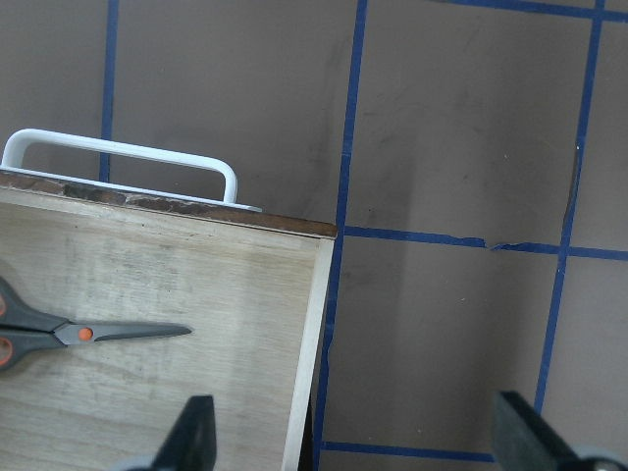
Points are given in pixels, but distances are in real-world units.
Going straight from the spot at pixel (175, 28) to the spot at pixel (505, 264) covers 41.7 centimeters.
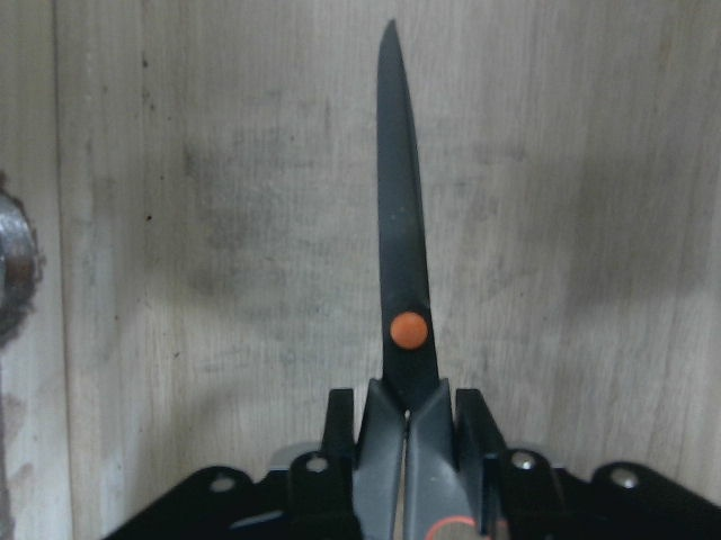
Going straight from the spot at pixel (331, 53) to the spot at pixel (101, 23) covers 6.9 centimeters.
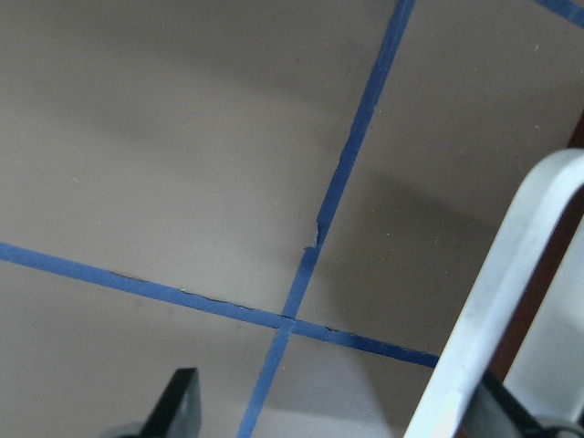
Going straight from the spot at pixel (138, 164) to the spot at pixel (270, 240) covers 8.9 centimeters.
